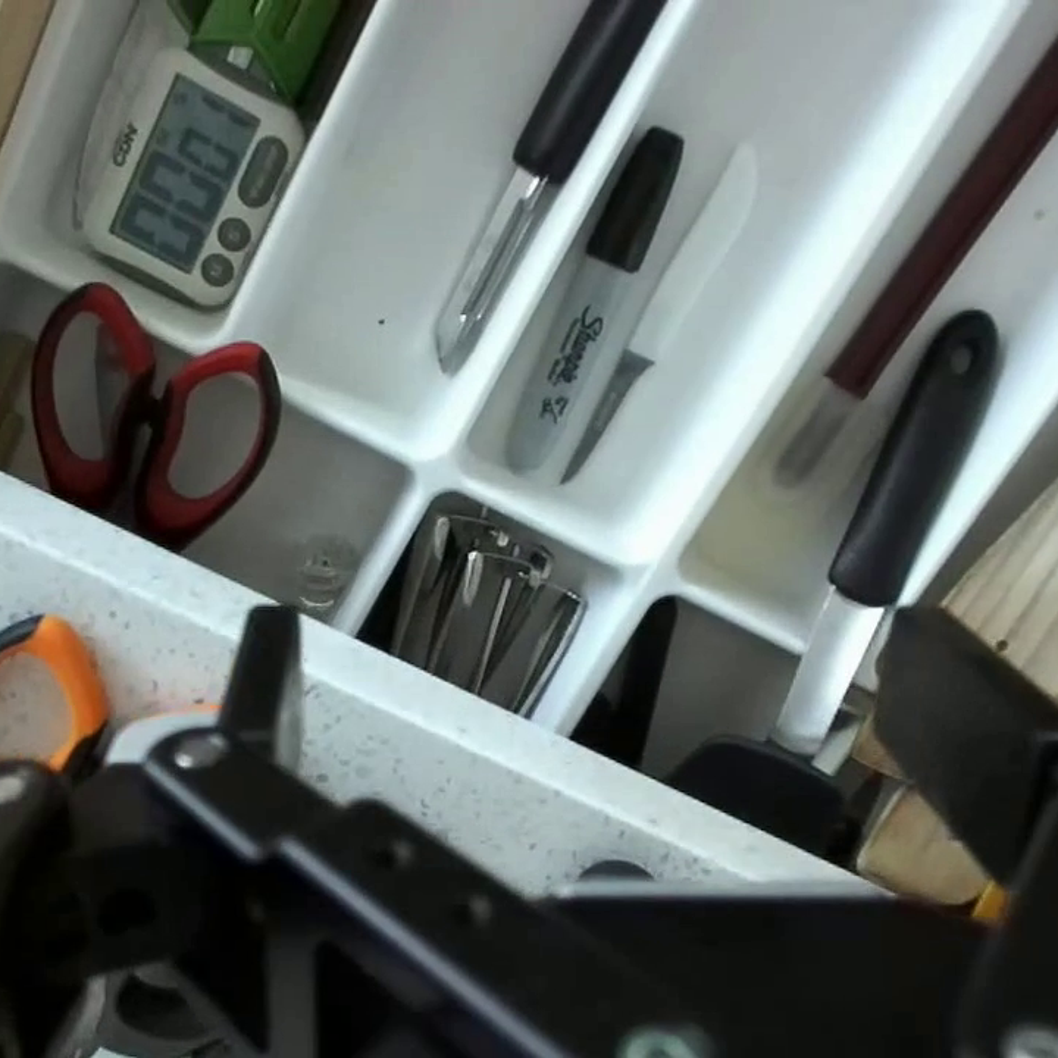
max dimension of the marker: 138 millimetres
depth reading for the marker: 419 millimetres
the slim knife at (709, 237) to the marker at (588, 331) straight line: 59 millimetres
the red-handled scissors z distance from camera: 405 millimetres
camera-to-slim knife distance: 418 millimetres
